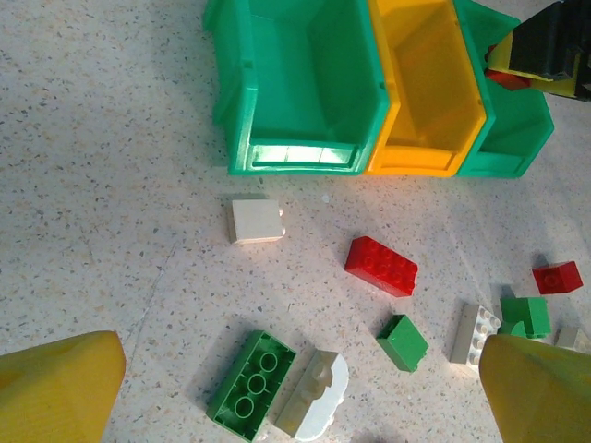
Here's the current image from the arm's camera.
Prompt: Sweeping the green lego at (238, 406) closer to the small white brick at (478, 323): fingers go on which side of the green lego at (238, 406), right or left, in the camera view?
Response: left

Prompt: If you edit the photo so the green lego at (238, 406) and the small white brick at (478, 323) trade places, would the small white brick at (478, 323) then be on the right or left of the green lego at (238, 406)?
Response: left

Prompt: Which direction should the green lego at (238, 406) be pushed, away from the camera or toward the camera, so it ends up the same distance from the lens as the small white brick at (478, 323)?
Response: away from the camera

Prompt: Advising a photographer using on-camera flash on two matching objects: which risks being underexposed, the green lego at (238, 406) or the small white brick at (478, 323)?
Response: the small white brick

